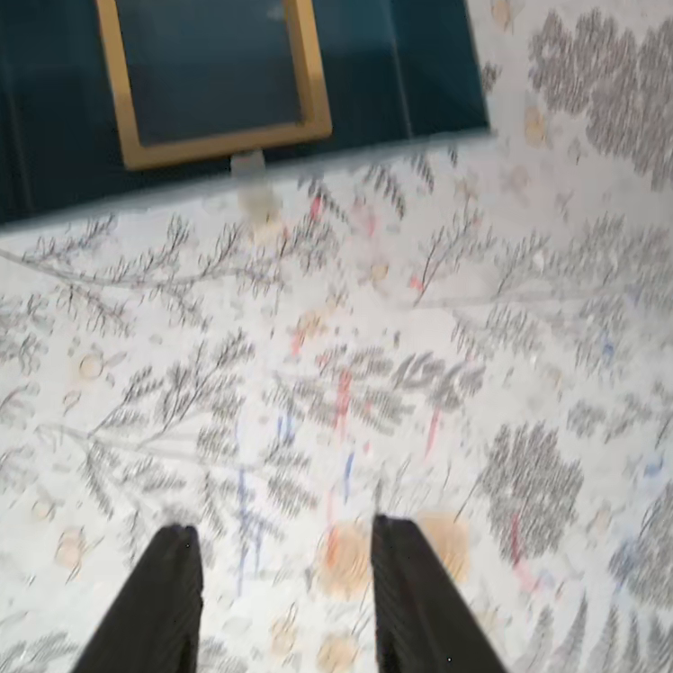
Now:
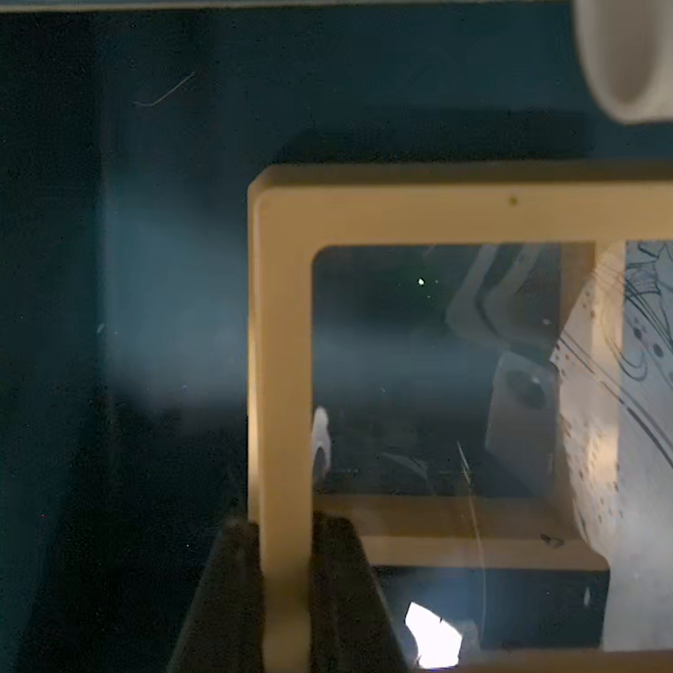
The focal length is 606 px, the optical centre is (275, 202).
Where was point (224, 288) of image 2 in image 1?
[77, 28]
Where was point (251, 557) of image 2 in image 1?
on the gripper
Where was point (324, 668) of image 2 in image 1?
on the gripper
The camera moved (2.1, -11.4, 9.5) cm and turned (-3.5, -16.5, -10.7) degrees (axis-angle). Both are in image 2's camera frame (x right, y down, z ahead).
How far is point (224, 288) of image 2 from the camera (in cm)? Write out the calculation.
In image 1: (77, 28)
Lens distortion: small, but non-square pixels can throw off triangulation
Depth by eye ≈ 16.6 cm
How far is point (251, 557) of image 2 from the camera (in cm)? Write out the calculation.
In image 1: it moves with the camera, so can't triangulate
Depth by eye ≈ 8.3 cm
